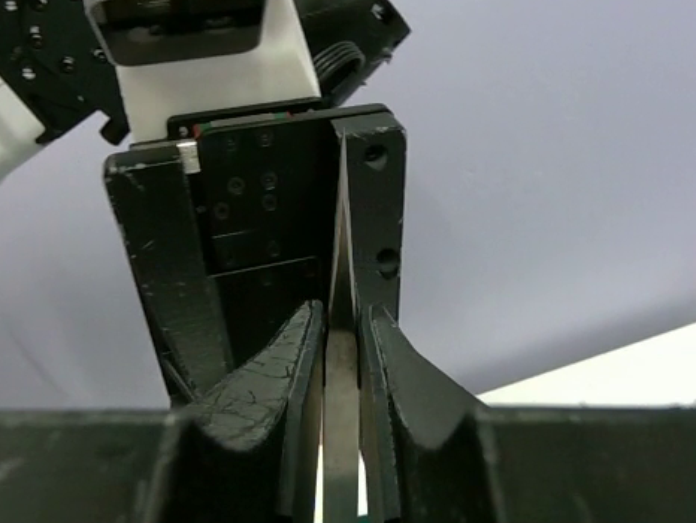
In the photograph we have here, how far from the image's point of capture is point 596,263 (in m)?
0.749

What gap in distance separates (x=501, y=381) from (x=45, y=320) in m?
0.566

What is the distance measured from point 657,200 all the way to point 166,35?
721 mm

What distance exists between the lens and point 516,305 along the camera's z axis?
75.2 cm

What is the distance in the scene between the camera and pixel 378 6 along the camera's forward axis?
9.23 inches

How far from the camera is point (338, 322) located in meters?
0.142

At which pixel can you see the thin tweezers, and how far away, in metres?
[342, 505], 0.135 metres

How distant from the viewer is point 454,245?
69.7 centimetres

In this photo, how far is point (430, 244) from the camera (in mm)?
690

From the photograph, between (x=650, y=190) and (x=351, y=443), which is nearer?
(x=351, y=443)

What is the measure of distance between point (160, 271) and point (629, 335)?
2.583 feet

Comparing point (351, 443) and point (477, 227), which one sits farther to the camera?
point (477, 227)

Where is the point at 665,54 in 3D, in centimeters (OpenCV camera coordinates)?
(35.6, -23.2, 64.5)

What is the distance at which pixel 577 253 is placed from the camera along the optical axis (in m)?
0.737

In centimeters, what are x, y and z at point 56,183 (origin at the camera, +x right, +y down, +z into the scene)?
(-28.4, -7.6, 56.4)

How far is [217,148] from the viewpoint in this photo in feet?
0.539

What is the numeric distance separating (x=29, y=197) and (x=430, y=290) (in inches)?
17.69

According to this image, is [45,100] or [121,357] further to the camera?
[121,357]
